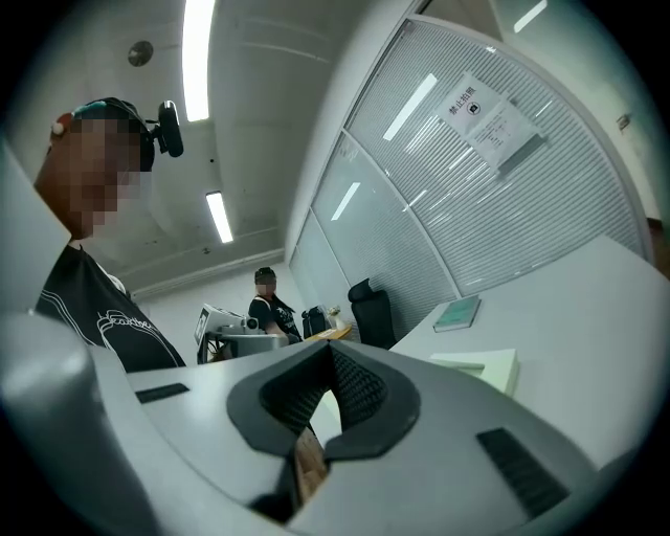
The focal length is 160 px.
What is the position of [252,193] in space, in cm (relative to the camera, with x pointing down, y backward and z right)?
(-153.8, -295.0, -171.2)

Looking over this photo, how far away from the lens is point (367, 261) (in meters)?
1.526

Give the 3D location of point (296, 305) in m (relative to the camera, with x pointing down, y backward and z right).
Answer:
(1.009, -3.908, -0.948)

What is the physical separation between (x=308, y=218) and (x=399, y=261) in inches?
64.84

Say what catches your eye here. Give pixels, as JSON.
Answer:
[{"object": "folder", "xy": [488, 366]}]

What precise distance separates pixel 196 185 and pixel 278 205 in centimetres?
179.5

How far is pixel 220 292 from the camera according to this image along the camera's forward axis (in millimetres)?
3448

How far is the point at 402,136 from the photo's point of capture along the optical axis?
0.834 metres

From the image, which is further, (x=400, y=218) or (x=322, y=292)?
(x=322, y=292)

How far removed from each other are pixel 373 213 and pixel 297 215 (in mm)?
1692

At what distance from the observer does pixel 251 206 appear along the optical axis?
3256 millimetres

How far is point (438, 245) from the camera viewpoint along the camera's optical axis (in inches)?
35.11

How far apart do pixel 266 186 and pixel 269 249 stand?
6.014 feet

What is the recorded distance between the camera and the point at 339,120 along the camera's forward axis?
1206 mm

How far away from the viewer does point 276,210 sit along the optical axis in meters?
3.714

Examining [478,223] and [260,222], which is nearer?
[478,223]

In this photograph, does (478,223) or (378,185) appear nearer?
(478,223)

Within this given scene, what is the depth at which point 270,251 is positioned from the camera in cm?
382.7
